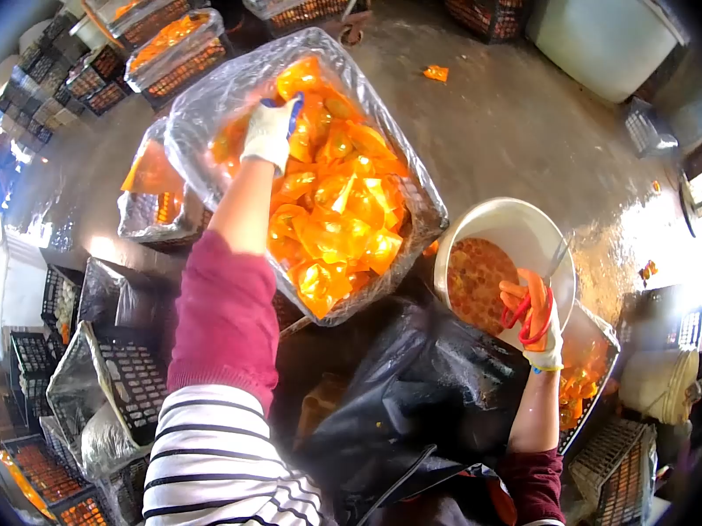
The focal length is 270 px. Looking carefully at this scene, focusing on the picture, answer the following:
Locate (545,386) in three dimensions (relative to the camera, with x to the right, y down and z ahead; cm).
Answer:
(28.0, 17.8, 28.4)

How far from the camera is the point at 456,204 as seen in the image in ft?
2.892

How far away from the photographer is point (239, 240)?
0.940 ft

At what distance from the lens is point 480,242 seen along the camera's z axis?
67.1 cm

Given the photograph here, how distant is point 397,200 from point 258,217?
296mm

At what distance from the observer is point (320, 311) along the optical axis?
1.470ft

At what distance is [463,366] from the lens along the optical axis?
33.1cm

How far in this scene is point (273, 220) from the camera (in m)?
0.424

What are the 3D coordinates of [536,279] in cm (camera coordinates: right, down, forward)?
(28.6, 2.7, 34.5)

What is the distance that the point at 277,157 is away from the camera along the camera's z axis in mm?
321

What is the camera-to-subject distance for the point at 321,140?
45.4 centimetres

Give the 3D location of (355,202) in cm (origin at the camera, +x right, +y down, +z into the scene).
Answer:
(0.8, -9.8, 43.5)

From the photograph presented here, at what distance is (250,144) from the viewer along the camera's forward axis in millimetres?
307
